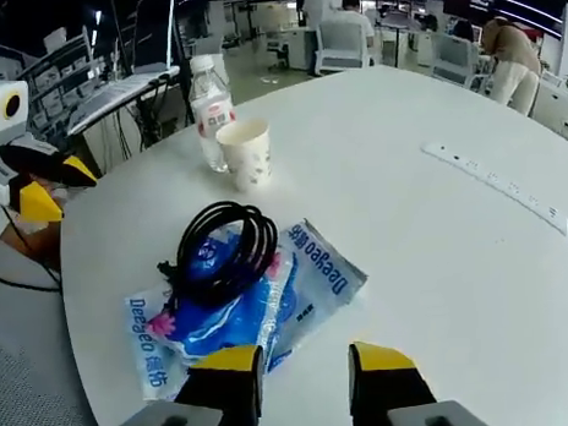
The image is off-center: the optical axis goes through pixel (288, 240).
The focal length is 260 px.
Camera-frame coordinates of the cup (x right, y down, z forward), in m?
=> (-0.065, -0.093, 0.271)
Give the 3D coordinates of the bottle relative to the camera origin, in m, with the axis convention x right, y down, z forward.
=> (-0.116, -0.171, 0.290)
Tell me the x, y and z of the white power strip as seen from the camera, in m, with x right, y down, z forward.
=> (0.237, -0.132, 0.381)
